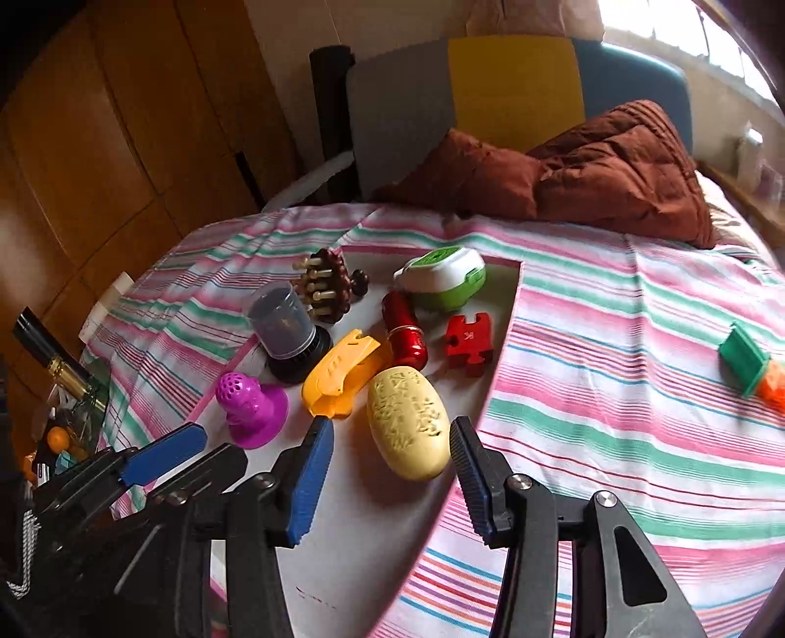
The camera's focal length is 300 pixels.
From the brown quilt @ <619, 171> to the striped bedspread @ <612, 390> it is 12.0 inches.
The real width of the red block @ <470, 342> is roughly 1.2 inches.
